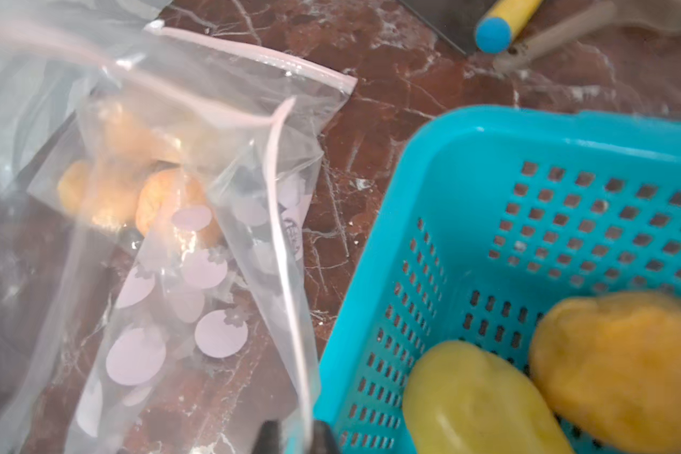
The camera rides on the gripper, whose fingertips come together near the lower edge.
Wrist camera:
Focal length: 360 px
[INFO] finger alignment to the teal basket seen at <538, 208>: 0.12 m to the right, 0.02 m up
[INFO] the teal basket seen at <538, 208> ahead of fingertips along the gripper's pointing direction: 0.10 m
